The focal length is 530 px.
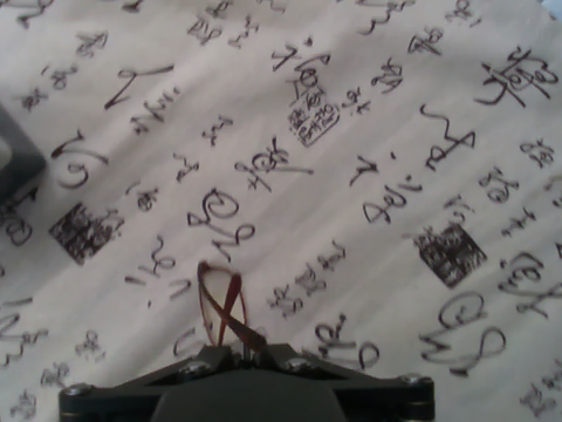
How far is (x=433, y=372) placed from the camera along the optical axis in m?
0.332

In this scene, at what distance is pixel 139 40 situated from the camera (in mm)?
334

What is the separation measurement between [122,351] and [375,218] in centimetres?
18.1

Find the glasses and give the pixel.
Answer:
[219, 311]

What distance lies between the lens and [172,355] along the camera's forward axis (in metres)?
0.335

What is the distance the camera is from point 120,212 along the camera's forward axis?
336 millimetres

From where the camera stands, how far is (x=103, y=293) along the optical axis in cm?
33.6

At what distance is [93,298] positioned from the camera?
0.336 metres

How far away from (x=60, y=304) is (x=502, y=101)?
0.306 m

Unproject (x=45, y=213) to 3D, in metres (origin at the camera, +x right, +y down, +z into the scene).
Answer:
(-0.152, 0.002, 0.336)

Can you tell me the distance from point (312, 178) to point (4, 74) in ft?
0.692

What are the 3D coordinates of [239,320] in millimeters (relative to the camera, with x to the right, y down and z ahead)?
(-26, 69, 334)

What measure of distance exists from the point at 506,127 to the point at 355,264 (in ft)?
0.409

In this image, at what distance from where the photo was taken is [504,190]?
331 millimetres

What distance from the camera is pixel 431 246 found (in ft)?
1.089
